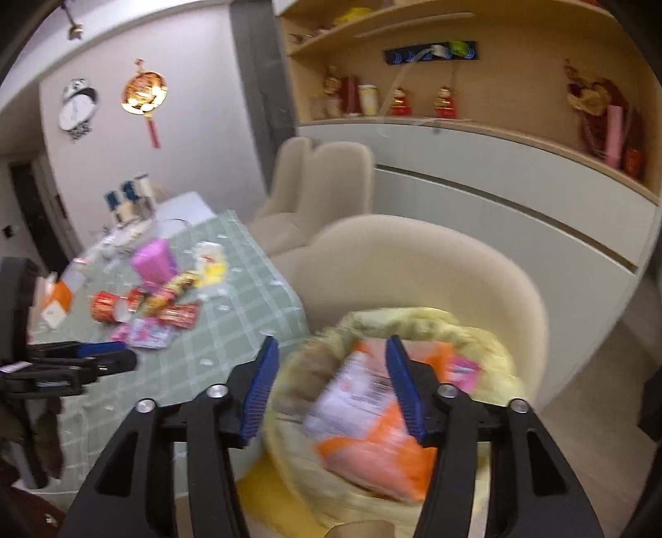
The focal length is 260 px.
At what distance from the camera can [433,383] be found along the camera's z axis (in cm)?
8.0

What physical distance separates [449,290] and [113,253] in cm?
101.8

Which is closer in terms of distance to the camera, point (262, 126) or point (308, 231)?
point (308, 231)

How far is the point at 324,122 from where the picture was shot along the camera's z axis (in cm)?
111.6

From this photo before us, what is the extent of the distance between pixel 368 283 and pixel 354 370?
120 mm

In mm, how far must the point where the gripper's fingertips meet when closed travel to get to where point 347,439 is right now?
103

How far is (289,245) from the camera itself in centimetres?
116.6

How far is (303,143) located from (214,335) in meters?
1.138

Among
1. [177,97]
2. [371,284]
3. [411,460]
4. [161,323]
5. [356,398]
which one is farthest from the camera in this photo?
[177,97]

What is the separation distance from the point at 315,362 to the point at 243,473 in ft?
0.582

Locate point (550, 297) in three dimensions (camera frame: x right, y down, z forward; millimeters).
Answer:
(671, 60, 570)

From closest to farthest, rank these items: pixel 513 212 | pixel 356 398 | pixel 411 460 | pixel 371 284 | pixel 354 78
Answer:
1. pixel 411 460
2. pixel 356 398
3. pixel 371 284
4. pixel 513 212
5. pixel 354 78

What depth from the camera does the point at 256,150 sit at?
78.70 inches

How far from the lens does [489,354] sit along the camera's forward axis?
0.208m

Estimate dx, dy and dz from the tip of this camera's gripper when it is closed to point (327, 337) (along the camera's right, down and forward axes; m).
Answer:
(-0.005, 0.027, 0.140)

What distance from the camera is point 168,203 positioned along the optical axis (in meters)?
1.117

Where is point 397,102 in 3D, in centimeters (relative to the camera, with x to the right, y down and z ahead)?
(30.4, -80.2, 94.2)

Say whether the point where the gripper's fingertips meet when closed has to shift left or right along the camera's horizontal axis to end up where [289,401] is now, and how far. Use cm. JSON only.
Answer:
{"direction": "left", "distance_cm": 3.6}

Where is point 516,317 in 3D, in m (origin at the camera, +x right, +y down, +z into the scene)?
(0.190, 0.040, 0.209)

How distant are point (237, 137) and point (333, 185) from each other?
151.2 centimetres

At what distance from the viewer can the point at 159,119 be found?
4.586 ft

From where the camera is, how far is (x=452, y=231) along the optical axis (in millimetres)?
278

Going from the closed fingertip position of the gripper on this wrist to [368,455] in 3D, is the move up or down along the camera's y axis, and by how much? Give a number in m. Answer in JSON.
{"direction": "down", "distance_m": 0.093}

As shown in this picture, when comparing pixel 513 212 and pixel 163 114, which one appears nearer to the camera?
pixel 513 212

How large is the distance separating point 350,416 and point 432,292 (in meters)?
0.165

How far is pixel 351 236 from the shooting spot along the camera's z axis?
0.335 meters

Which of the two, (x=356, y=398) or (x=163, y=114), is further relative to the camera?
(x=163, y=114)
